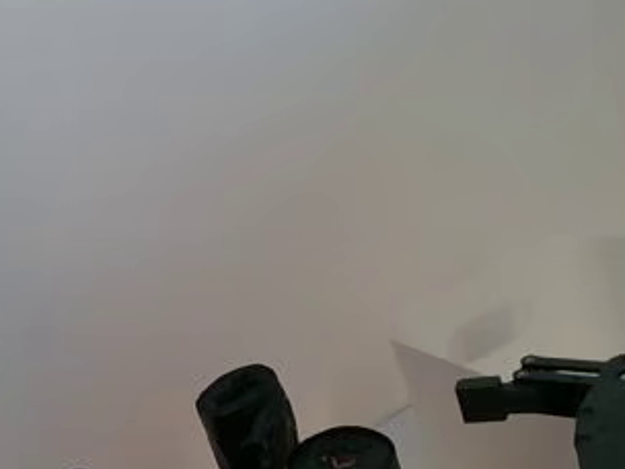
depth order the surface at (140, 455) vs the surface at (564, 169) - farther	surface at (564, 169)
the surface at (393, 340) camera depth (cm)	52.6
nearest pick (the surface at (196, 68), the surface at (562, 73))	surface at (196, 68)
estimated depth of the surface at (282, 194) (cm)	58.6
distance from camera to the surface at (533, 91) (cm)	71.8
